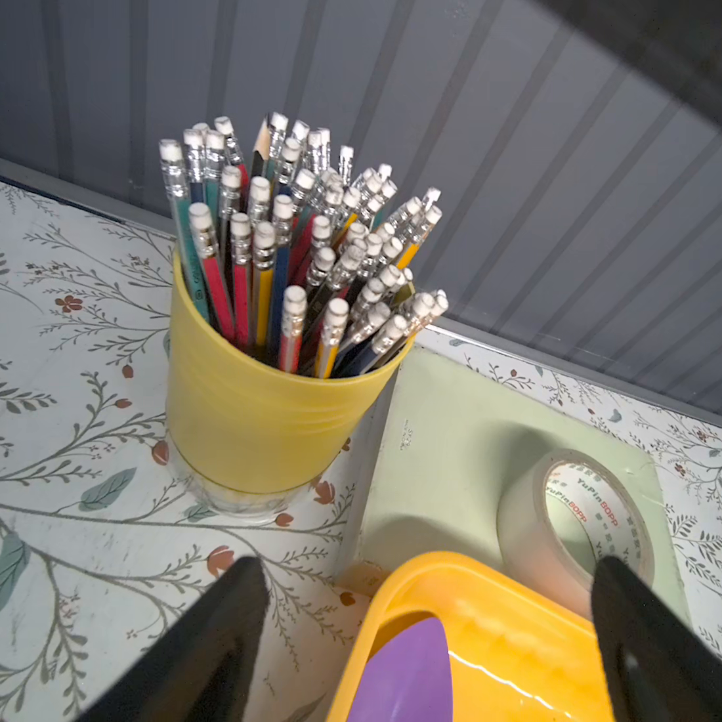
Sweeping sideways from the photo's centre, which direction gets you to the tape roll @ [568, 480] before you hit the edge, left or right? right
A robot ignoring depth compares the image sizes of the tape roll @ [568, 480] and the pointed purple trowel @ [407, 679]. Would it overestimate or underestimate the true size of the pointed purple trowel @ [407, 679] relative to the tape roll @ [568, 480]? overestimate
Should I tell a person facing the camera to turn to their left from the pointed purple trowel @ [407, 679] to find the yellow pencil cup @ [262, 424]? no
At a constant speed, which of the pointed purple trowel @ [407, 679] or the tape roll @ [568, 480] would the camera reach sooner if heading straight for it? the pointed purple trowel
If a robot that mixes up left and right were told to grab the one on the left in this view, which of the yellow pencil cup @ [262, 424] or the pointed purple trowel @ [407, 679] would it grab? the pointed purple trowel
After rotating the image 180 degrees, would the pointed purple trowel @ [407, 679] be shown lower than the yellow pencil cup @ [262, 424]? no
